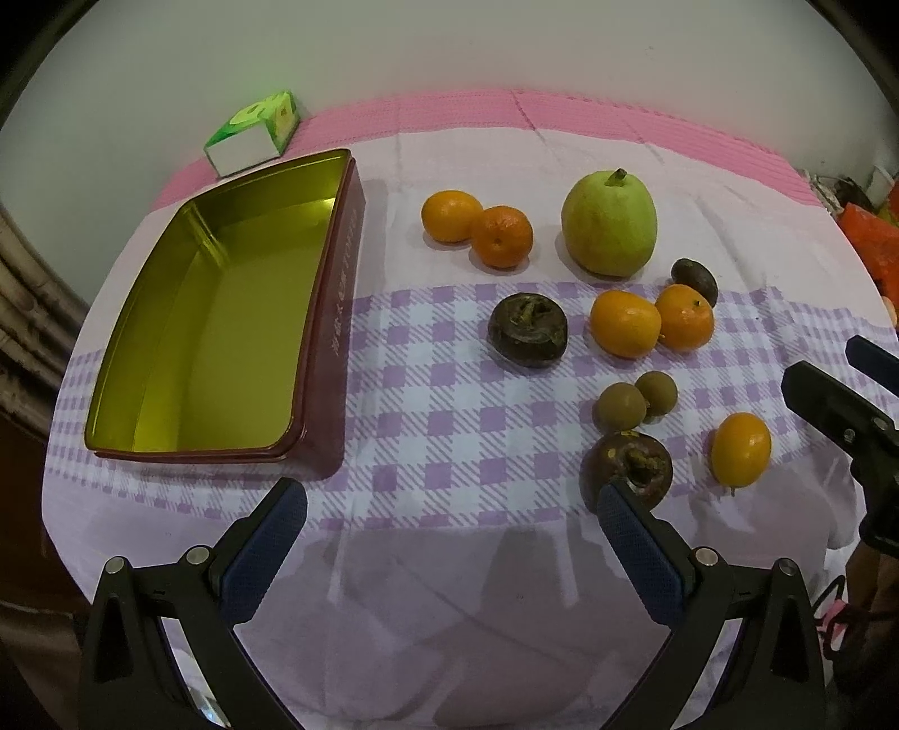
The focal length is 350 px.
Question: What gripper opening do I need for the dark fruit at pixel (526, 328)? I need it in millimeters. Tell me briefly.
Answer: It's about 40 millimetres across.

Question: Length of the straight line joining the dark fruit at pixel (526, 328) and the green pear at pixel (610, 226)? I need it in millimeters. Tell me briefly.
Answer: Estimated: 79 millimetres.

